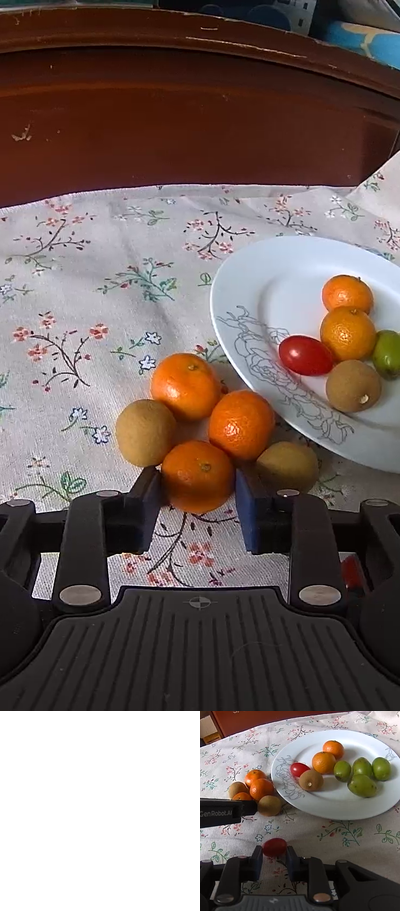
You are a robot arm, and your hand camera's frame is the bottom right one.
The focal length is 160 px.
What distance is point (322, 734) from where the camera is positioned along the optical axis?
0.951 feet

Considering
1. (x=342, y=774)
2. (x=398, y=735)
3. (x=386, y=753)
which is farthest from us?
(x=398, y=735)

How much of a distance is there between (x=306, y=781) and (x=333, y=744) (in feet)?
0.275

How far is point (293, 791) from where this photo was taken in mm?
211

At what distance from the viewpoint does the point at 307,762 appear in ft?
0.838

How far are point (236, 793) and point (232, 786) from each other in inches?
0.61

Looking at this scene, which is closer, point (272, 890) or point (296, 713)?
point (272, 890)

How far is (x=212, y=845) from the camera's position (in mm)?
190

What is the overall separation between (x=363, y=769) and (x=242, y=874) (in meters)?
0.186

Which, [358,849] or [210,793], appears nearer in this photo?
[358,849]

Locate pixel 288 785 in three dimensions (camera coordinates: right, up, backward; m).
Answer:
(-0.016, 0.034, -0.218)

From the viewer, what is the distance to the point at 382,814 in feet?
0.603

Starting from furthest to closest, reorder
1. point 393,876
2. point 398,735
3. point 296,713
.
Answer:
1. point 296,713
2. point 398,735
3. point 393,876

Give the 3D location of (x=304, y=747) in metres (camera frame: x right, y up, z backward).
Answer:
(0.011, 0.113, -0.277)

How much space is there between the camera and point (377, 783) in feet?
0.677

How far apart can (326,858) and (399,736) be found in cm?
29.9

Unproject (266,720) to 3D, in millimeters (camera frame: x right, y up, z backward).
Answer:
(-75, 222, -352)

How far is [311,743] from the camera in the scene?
0.926 feet

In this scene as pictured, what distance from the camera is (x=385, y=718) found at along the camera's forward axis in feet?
1.022

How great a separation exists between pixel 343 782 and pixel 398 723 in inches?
9.52

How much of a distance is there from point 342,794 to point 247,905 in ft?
0.590

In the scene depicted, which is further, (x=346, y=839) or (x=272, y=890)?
(x=346, y=839)

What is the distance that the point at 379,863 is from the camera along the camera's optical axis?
0.494 ft
